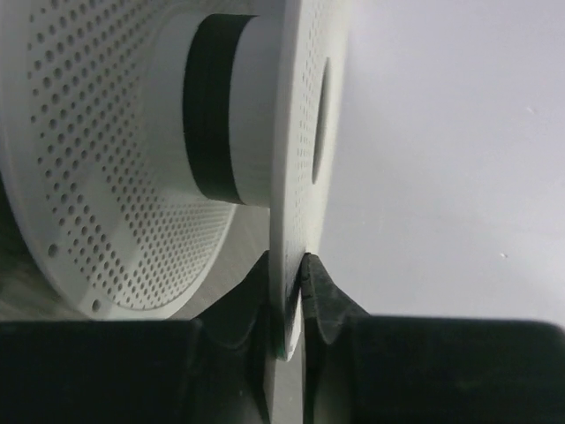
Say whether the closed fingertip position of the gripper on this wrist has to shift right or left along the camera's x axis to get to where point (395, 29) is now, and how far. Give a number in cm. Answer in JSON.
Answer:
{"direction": "right", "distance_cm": 6.6}

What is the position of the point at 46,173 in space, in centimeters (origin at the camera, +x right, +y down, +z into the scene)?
(-6.9, -1.1, 11.3)

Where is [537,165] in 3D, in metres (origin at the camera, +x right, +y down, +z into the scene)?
(0.193, -0.035, 0.282)

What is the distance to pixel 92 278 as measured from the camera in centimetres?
13.6

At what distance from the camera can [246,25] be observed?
0.486 ft

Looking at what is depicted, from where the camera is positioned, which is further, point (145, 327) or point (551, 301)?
point (551, 301)

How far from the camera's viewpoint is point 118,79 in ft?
0.44

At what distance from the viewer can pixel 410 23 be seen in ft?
0.72

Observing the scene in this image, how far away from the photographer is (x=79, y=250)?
128 mm

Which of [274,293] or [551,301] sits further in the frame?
[551,301]

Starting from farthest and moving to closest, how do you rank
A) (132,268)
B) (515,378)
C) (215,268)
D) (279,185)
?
(215,268), (132,268), (279,185), (515,378)

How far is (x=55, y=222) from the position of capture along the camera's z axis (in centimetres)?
11.7

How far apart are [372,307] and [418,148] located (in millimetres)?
341

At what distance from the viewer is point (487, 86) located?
0.787 ft

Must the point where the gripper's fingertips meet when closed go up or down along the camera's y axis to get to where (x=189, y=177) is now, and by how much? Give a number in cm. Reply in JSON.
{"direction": "up", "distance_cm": 3.3}

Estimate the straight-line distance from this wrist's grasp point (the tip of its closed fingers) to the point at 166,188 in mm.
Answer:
65

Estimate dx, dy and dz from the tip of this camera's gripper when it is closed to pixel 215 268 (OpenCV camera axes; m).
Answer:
(-0.044, 0.017, 0.098)

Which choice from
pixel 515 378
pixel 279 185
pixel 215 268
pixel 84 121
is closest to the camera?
pixel 515 378

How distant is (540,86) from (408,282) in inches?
11.84

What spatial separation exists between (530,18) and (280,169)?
197mm

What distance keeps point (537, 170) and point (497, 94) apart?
0.08m

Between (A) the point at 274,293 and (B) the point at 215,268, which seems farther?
(B) the point at 215,268

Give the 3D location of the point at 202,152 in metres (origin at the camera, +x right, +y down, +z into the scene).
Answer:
(-0.032, -0.024, 0.152)

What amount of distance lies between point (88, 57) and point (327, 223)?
31.7 cm

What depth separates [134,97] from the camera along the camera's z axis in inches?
5.63

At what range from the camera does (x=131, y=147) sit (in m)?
0.15
